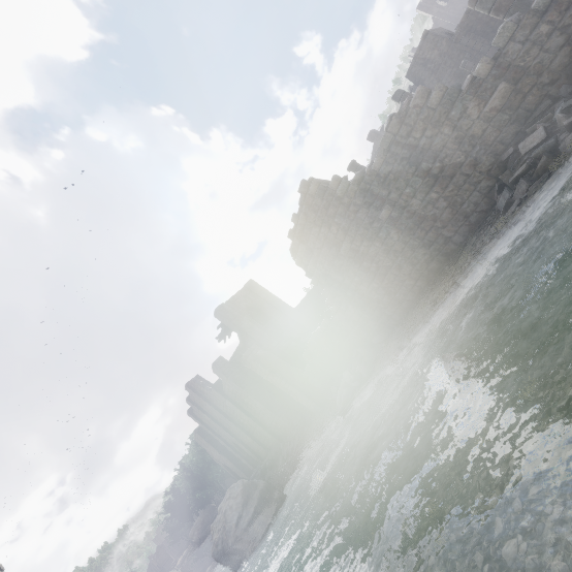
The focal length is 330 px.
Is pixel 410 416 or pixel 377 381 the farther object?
pixel 377 381

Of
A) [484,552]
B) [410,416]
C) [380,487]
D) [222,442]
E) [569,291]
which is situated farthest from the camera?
[222,442]

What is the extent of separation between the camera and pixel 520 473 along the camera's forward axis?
173 inches

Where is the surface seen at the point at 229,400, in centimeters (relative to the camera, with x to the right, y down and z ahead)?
(-570, 1157, 3306)

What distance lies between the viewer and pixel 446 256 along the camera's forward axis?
1338 cm

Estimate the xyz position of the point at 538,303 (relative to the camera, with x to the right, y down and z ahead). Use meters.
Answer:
(5.10, 0.35, 6.76)

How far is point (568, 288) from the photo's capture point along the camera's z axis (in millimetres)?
5991

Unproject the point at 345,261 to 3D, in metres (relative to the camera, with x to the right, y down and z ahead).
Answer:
(2.89, -1.17, 16.19)

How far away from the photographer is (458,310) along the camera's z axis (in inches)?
408

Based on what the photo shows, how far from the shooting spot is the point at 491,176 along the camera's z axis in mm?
11176

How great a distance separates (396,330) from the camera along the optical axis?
15.9 meters

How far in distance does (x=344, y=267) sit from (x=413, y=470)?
10313 mm

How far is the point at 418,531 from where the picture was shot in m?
5.77

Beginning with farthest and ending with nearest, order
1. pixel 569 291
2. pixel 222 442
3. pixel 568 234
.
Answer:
pixel 222 442 → pixel 568 234 → pixel 569 291

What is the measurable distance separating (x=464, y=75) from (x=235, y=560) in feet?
154

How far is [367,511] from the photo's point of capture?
27.7 feet

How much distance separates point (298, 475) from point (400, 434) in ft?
46.6

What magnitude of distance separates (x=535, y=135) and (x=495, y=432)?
850 centimetres

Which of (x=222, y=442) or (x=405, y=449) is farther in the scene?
(x=222, y=442)

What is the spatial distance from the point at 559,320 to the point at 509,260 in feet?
11.6

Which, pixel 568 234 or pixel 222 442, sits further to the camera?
pixel 222 442

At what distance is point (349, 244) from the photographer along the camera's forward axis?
15526 mm

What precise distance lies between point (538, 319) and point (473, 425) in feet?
7.92
